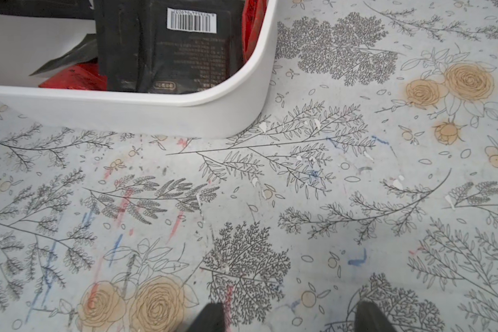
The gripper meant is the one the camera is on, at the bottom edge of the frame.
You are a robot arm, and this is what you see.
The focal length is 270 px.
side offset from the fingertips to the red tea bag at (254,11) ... Left 3.1 cm.
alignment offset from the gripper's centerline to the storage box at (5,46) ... Left 24.8 cm; up 6.5 cm.
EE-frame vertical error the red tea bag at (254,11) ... Up 9.0 cm.
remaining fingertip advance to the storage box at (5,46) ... 18.7 cm.
